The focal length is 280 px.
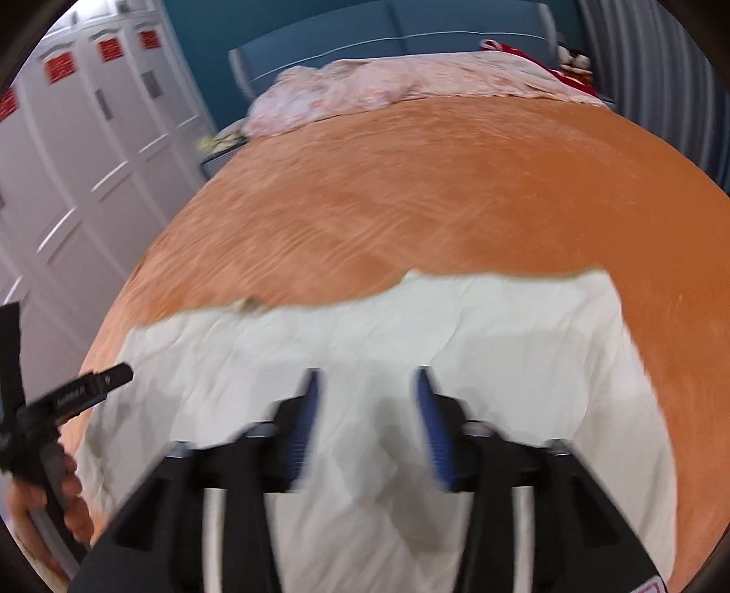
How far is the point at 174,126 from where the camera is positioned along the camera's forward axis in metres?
1.218

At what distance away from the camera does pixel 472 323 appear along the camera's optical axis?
199 millimetres

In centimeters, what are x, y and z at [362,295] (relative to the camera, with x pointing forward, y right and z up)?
(29.1, -0.4, 1.1)

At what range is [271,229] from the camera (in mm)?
442

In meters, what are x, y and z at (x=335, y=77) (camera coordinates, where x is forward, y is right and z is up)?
(0.978, -0.142, 1.048)

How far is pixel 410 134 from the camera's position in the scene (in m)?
0.605

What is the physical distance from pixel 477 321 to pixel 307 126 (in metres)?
1.171

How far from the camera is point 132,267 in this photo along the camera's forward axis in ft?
3.340

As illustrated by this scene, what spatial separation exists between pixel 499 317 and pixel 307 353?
152 millimetres

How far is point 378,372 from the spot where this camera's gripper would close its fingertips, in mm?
66

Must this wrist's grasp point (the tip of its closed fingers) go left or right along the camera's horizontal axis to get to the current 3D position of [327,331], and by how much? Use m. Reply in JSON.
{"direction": "left", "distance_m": 0.033}

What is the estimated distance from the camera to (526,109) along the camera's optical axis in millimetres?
670

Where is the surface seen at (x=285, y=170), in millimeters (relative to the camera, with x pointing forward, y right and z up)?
(641, -204, 344)

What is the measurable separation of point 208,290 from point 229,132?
5.282 feet

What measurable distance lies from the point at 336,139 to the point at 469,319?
0.747 metres

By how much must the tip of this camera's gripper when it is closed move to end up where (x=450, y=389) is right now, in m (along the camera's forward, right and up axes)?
(0.041, 0.053, -0.017)

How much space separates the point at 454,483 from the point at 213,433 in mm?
205

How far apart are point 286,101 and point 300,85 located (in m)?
0.107

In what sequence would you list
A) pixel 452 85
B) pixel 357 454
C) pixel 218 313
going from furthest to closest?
pixel 452 85
pixel 218 313
pixel 357 454

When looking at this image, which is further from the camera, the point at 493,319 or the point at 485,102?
the point at 485,102

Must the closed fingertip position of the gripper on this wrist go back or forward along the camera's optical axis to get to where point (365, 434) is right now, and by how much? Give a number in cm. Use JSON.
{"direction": "forward", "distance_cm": 3.7}

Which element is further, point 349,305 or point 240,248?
point 240,248

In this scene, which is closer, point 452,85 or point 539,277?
point 539,277

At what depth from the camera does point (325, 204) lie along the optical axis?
0.447 metres

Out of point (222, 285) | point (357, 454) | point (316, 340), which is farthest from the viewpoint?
point (222, 285)

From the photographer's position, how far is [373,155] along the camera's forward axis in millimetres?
549

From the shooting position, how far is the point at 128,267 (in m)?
0.993
